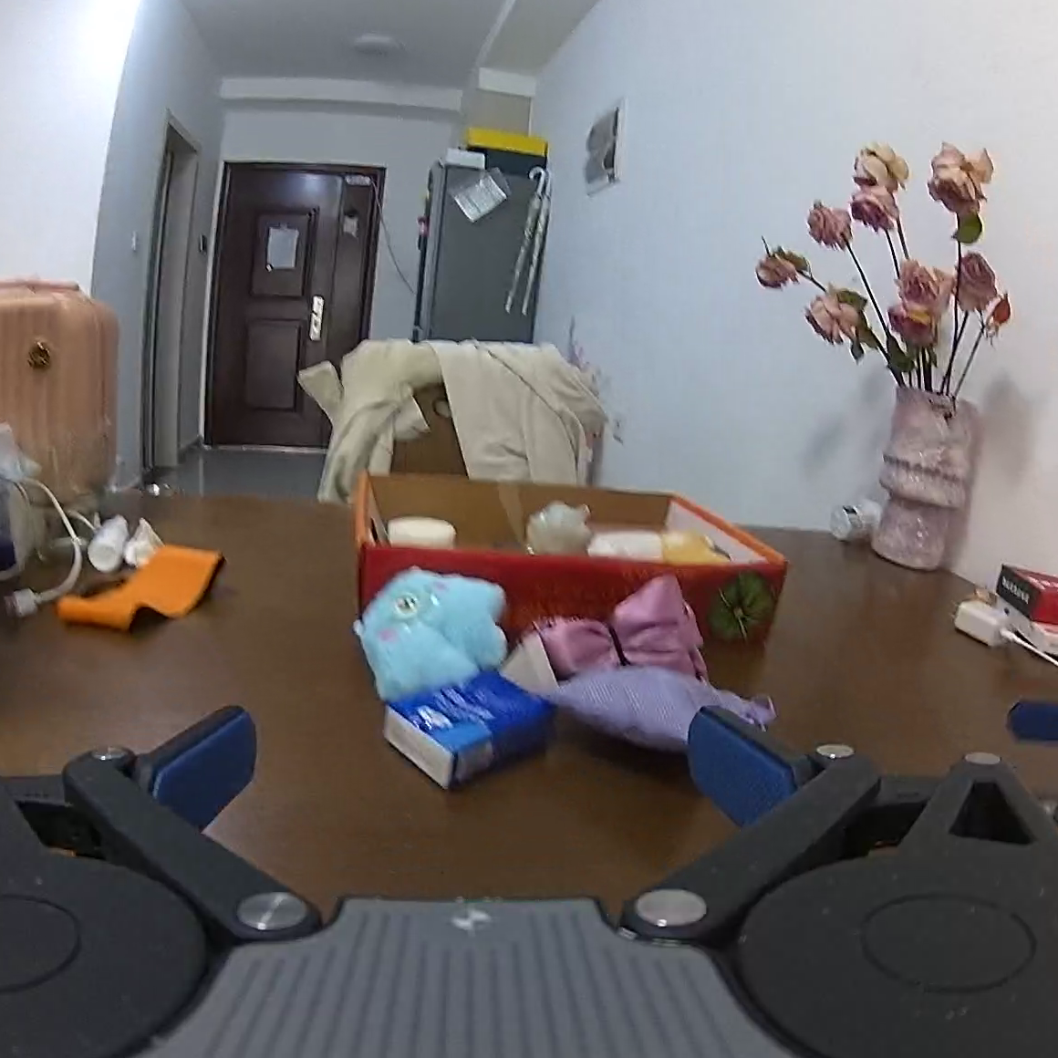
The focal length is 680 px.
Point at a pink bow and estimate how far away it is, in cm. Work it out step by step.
Location: (651, 629)
Edge pixels: (558, 676), (696, 622)
Apparent size = sqrt((696 - 558)^2 + (676 - 622)^2) = 148 px
True size: about 9.3 cm
Distance = focal length * true size / apparent size = 680 * 9.3 / 148 = 42.7 cm
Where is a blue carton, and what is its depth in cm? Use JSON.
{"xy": [454, 732], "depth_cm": 32.2}
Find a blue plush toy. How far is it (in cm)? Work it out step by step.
Location: (429, 634)
Edge pixels: (362, 645), (504, 609)
Apparent size = sqrt((504 - 362)^2 + (645 - 609)^2) = 146 px
True size: about 8.7 cm
Distance = focal length * true size / apparent size = 680 * 8.7 / 146 = 40.5 cm
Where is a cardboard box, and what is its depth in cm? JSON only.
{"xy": [732, 596], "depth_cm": 49.1}
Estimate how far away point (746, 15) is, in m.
1.204
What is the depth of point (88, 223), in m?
2.244
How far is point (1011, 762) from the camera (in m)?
0.345
